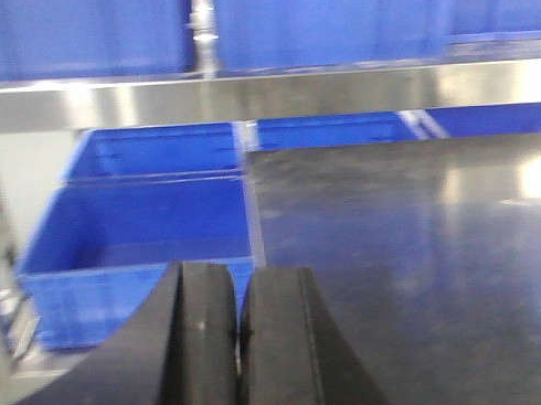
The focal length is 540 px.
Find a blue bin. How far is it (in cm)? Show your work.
Pixel: (297, 2)
Opposite edges: (214, 6), (453, 6)
Apparent span = 453 - 214 = 239 px
Actual span ≈ 31.7 cm
Distance from the camera = focal length * actual span / apparent span = 540 * 31.7 / 239 = 71.6 cm
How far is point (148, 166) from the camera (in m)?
1.66
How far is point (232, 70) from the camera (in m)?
0.76
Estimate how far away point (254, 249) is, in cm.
51.8
